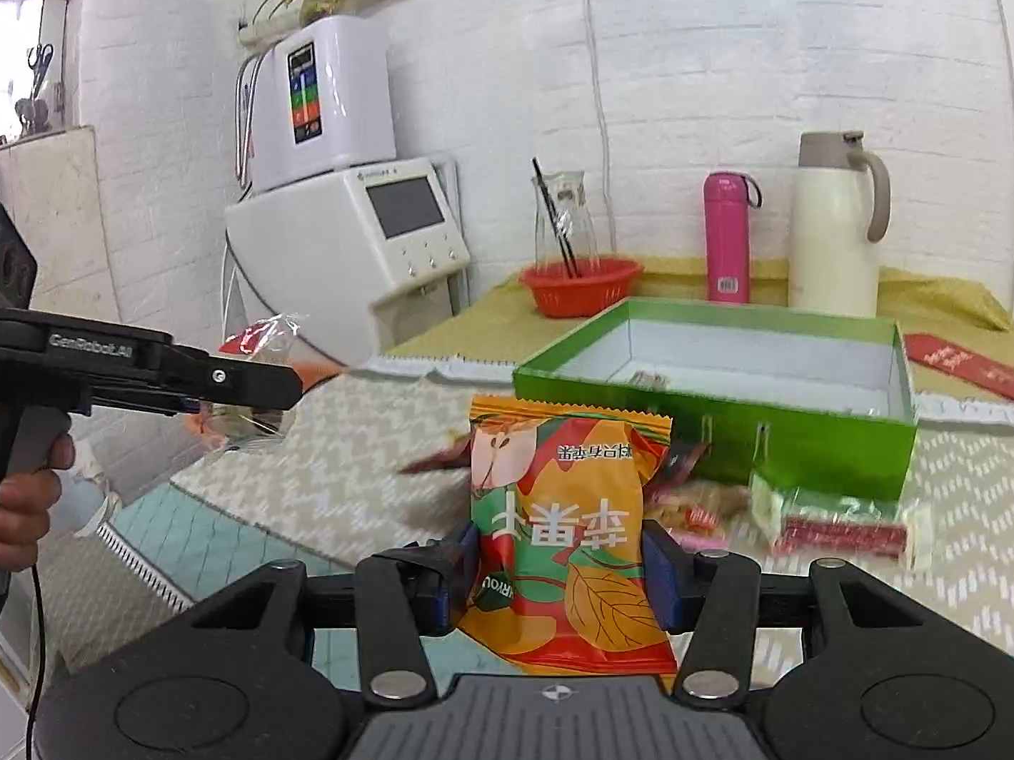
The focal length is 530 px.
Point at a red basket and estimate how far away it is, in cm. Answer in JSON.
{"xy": [562, 297], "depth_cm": 73.6}
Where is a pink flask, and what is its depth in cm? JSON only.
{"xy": [728, 204], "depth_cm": 68.2}
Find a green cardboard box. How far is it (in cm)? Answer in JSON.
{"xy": [851, 417], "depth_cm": 27.1}
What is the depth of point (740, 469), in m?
0.324
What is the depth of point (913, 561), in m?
0.244
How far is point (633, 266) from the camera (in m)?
0.798
